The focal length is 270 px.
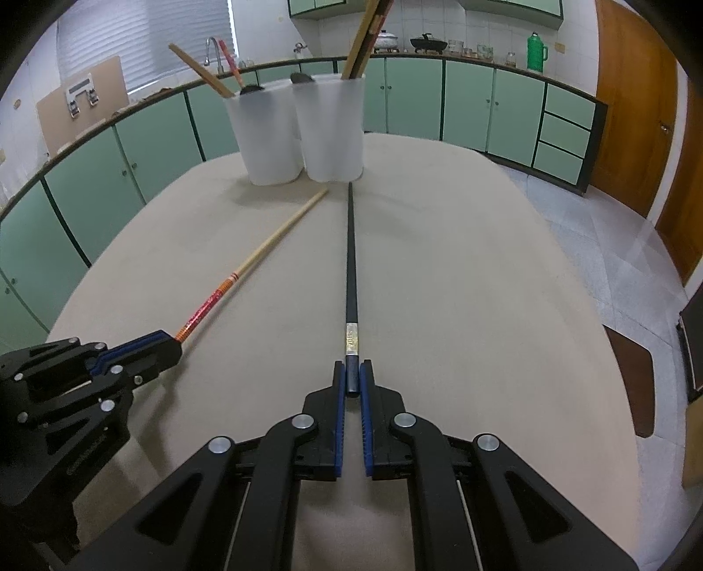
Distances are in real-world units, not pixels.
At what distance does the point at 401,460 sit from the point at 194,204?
1.169ft

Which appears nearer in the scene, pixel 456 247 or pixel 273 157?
pixel 456 247

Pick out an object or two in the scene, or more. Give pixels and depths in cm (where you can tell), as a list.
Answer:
- slim black chopstick [350, 264]: 18.0 cm
- blinded window [145, 44]

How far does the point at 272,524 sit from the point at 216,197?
343mm

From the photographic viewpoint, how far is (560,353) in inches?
4.94

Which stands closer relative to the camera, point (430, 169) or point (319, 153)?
point (319, 153)

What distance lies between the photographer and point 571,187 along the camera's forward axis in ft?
4.38

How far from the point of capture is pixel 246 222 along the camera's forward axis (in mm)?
241

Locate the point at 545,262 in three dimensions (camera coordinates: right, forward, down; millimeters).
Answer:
(158, 178, -30)

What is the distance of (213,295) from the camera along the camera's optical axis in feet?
0.55

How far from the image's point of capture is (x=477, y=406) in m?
0.12

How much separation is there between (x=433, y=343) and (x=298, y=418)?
3.51 inches

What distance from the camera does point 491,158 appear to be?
5.282 ft

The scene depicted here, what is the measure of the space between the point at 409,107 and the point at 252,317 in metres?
2.19

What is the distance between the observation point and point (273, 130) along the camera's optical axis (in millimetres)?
233

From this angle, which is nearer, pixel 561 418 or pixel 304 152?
pixel 561 418

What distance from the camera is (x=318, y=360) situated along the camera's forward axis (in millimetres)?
141

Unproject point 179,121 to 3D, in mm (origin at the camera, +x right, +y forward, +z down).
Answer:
(-910, 967, -939)
